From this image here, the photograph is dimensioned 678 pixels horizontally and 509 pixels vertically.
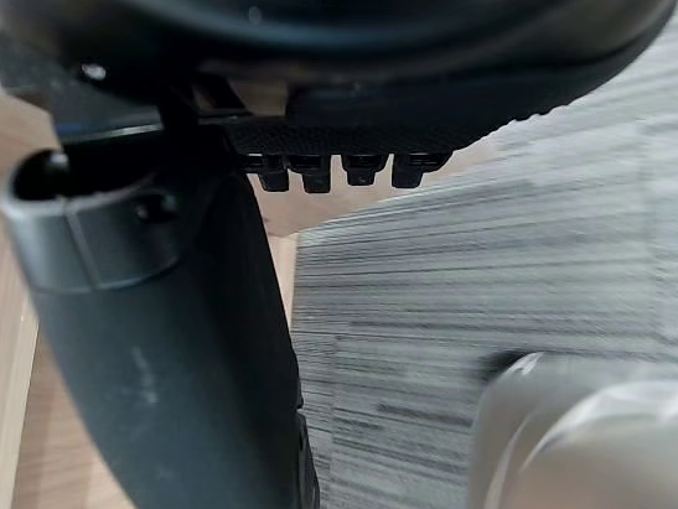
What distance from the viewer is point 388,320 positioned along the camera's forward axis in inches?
27.35

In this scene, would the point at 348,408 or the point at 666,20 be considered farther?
the point at 348,408

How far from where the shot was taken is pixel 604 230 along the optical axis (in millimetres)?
524

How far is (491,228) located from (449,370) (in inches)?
9.68

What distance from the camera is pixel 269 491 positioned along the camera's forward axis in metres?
0.061

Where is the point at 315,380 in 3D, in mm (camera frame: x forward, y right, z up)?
(767, -49, -262)

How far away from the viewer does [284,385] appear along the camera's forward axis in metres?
0.063

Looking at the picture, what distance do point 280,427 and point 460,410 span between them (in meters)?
0.611

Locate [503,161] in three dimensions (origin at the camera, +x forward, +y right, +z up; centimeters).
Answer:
(62.1, 27.2, 15.3)

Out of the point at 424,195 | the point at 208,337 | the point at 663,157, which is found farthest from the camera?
the point at 424,195

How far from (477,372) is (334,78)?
24.25 inches

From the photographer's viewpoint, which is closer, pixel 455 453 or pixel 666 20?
pixel 666 20

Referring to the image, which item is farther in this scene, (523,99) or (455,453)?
(455,453)

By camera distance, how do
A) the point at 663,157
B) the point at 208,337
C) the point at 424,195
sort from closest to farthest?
the point at 208,337 < the point at 663,157 < the point at 424,195

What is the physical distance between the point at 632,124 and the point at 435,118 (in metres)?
0.629

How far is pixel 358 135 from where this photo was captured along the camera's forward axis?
72 millimetres

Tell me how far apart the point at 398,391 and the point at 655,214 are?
1.525 ft

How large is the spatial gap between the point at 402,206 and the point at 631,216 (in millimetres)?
352

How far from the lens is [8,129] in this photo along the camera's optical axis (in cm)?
41.6

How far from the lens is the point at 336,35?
4.7cm

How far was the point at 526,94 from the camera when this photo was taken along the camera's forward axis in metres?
0.059

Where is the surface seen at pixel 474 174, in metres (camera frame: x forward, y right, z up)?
(0.647, 0.232, 0.138)

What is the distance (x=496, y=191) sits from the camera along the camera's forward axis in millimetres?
620
